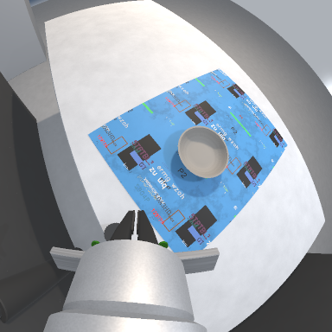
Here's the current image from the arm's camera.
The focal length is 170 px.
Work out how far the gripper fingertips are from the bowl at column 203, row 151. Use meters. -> 0.203 meters in a straight line.
